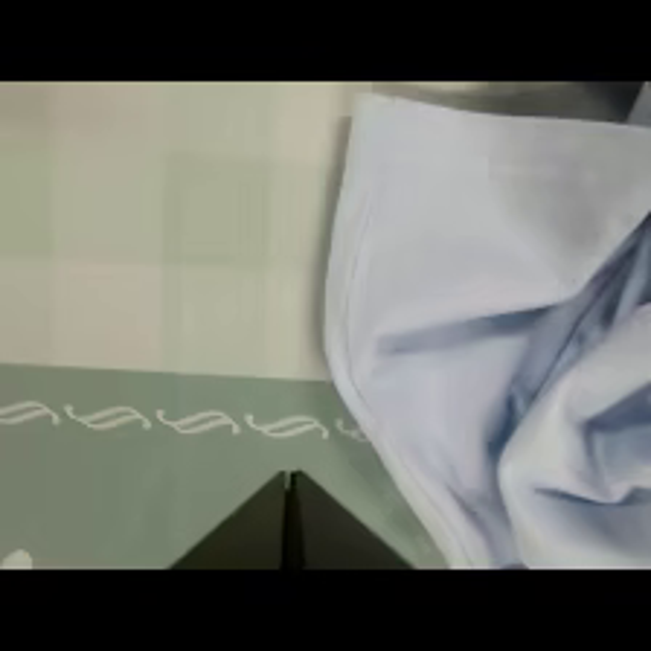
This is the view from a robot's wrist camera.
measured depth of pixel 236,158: 251 mm
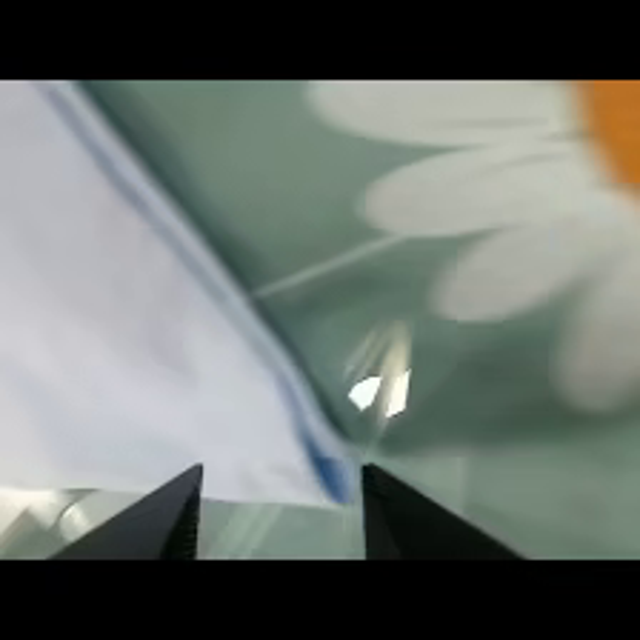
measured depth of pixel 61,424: 293 mm
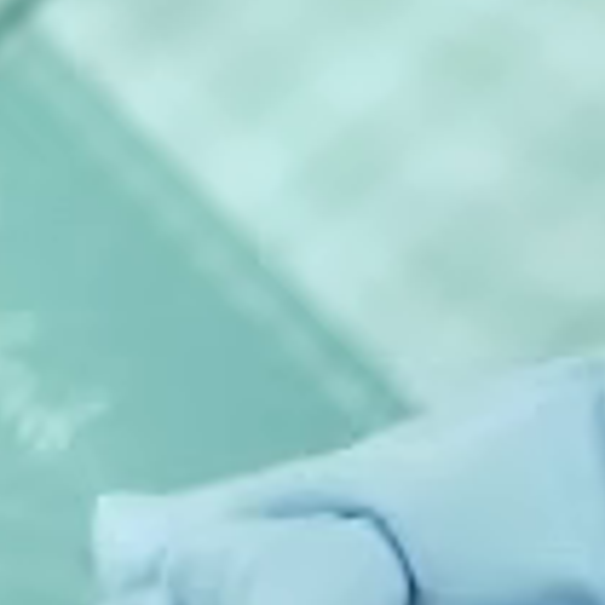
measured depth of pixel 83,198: 708 mm
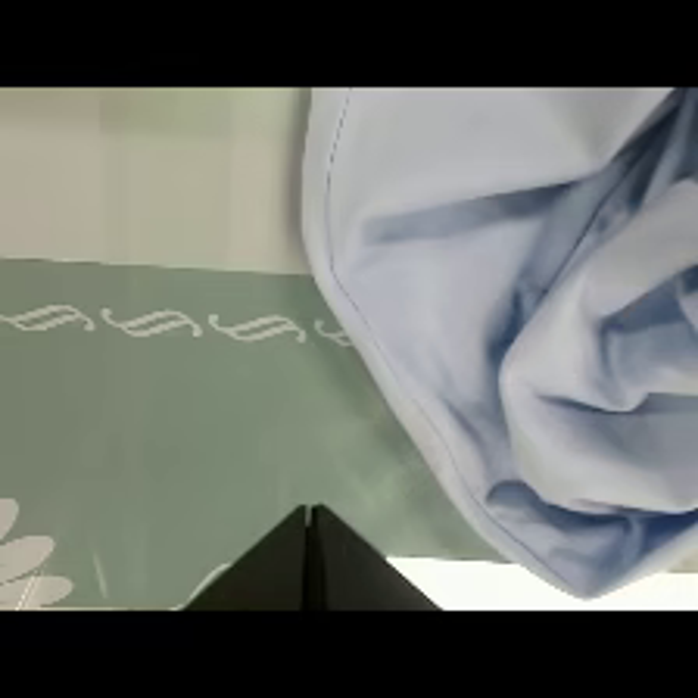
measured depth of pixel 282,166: 236 mm
